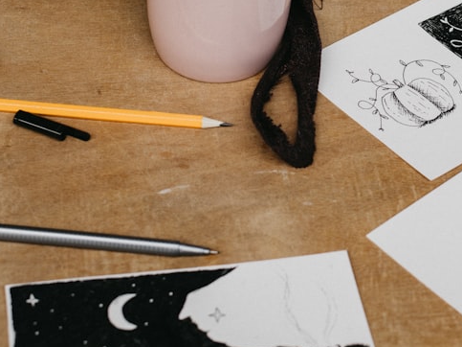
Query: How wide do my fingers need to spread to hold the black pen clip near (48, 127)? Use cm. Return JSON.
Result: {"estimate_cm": 0.9}
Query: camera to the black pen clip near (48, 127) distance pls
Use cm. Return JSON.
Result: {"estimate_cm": 91.2}
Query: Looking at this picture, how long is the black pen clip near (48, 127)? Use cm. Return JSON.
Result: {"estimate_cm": 4.5}
